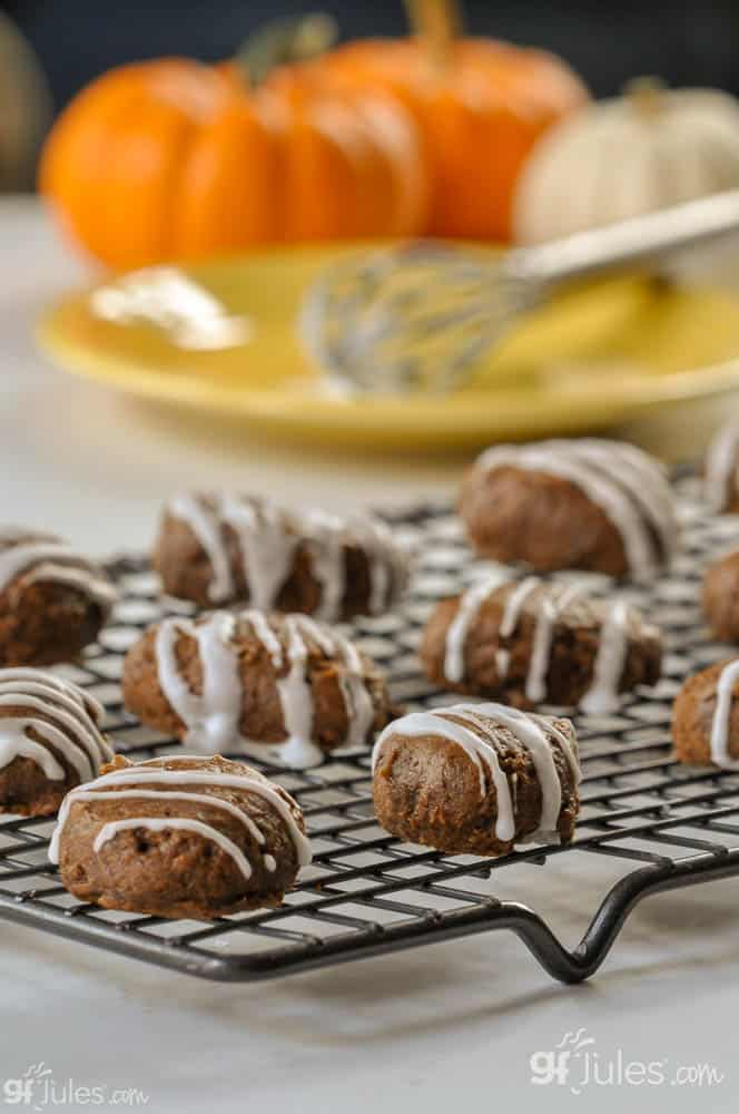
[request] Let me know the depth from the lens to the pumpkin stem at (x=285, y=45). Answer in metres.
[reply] about 0.989 m
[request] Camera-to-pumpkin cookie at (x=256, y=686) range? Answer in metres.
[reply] about 0.578 m
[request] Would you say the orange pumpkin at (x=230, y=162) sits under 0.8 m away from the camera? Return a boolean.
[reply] false
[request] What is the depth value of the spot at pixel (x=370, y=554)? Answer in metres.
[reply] about 0.654 m
